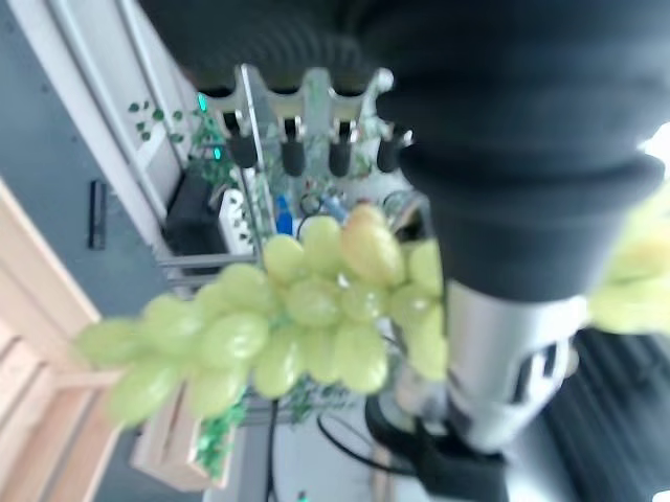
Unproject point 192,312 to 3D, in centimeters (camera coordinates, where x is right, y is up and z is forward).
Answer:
(-7.1, -2.0, 15.5)

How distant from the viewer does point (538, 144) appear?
6.3cm

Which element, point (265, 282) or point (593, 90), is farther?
point (265, 282)

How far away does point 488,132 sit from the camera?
63 millimetres

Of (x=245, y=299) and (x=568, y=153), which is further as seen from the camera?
(x=245, y=299)

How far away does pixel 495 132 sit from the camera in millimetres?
63

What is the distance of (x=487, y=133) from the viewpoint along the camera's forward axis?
63 millimetres

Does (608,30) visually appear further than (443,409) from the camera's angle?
No

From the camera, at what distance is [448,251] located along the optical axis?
0.307 feet

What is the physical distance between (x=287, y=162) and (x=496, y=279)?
0.464ft

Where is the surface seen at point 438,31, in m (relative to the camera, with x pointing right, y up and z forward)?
(0.016, 0.039, 0.054)

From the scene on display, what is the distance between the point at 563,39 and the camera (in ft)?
0.162

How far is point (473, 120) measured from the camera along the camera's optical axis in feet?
0.200

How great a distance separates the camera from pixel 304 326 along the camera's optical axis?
0.159 meters

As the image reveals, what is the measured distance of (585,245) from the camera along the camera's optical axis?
7.8 centimetres

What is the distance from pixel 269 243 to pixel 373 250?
60 mm

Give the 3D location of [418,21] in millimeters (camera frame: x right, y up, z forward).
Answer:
(13, 41, 55)

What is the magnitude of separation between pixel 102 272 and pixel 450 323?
32.86 inches

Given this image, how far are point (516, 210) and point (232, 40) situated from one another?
72 millimetres

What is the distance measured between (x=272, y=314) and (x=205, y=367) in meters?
0.038

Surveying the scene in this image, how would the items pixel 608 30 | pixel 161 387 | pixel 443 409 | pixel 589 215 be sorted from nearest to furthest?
pixel 608 30 < pixel 589 215 < pixel 161 387 < pixel 443 409

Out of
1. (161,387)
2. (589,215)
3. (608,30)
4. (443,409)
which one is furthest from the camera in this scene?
(443,409)
